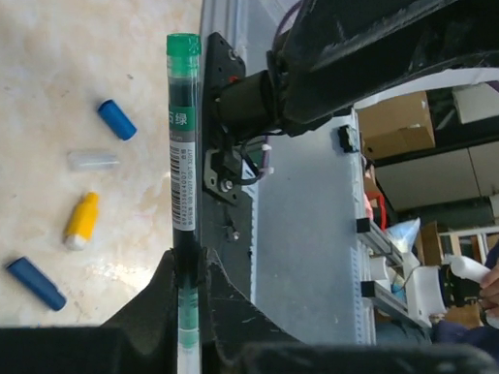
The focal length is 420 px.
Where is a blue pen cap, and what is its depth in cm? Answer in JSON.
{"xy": [109, 111], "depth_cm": 31.8}
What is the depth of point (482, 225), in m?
3.853
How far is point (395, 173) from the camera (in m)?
4.165
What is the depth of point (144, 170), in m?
0.355
